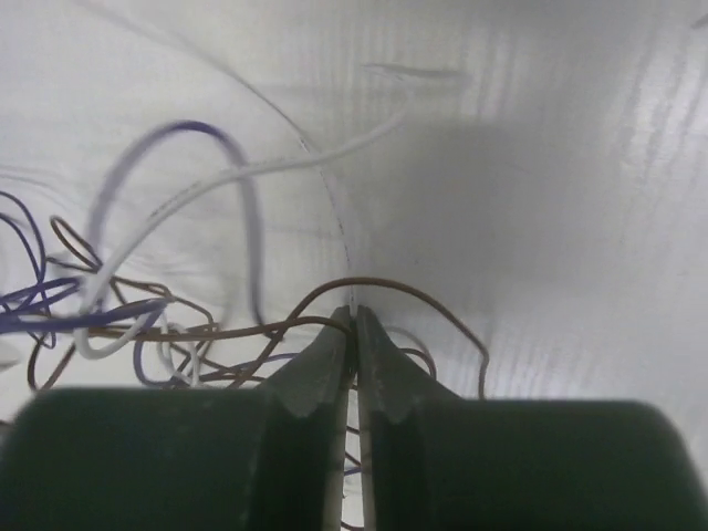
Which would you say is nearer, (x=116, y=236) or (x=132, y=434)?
(x=132, y=434)

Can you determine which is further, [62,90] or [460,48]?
[62,90]

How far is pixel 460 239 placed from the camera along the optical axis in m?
0.126

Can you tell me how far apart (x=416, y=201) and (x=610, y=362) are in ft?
0.241

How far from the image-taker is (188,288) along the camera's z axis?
17.9 centimetres

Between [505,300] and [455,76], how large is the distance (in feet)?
0.211

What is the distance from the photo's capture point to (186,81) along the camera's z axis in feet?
0.454

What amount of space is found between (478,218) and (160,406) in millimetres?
105

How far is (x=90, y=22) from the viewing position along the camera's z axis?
143 millimetres

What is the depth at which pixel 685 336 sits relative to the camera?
0.374ft

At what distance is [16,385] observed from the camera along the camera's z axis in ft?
0.875

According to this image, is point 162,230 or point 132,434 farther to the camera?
point 162,230

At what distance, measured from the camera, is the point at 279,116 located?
13.1 centimetres

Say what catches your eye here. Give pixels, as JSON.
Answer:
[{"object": "cables", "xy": [118, 316]}]

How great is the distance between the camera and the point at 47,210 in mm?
193

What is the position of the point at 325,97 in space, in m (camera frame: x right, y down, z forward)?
(-0.009, -0.050, 0.124)

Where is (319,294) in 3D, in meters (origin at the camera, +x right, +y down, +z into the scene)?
(-0.013, 0.008, 0.154)
